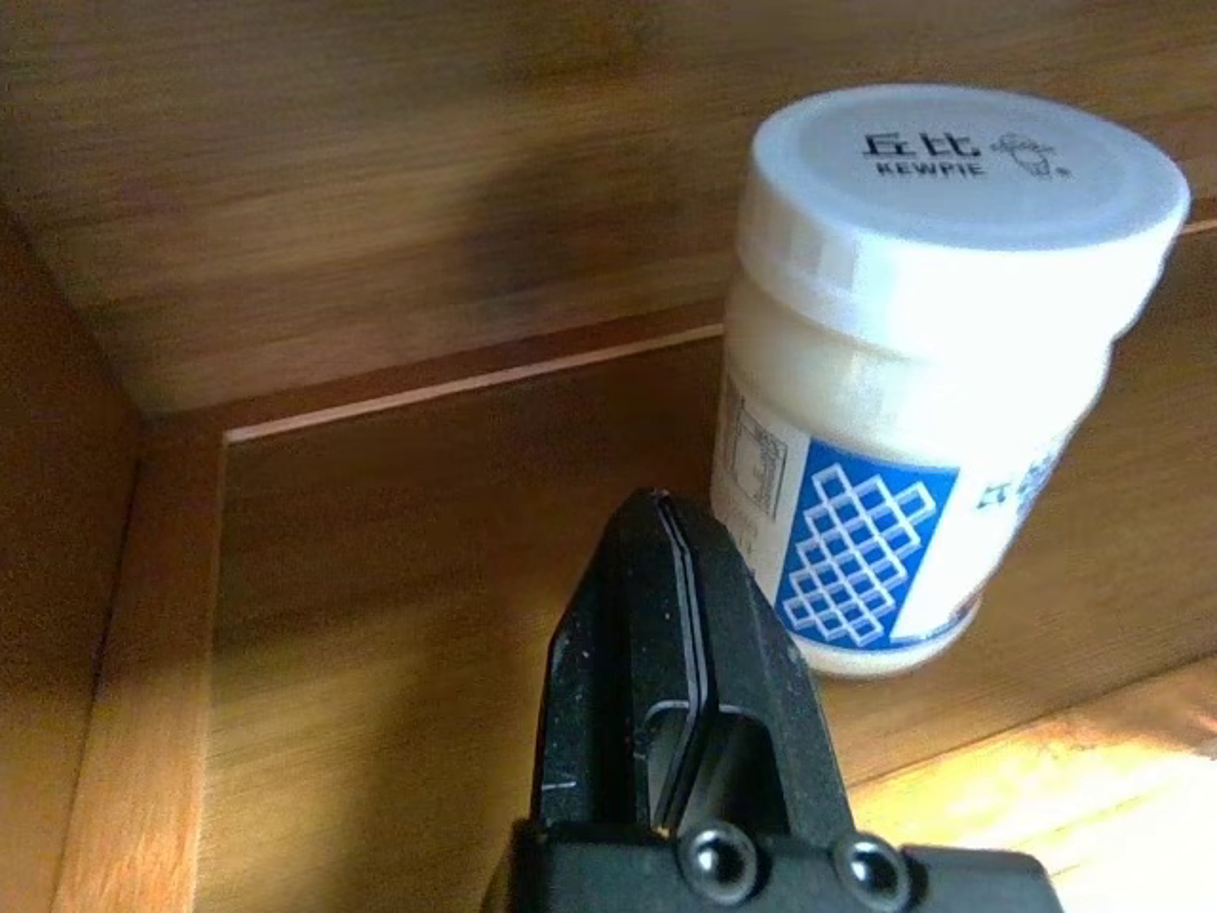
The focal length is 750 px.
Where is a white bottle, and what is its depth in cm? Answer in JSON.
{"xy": [953, 246], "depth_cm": 8.8}
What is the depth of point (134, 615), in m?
0.170
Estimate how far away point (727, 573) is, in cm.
8.6
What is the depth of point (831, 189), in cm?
9.9
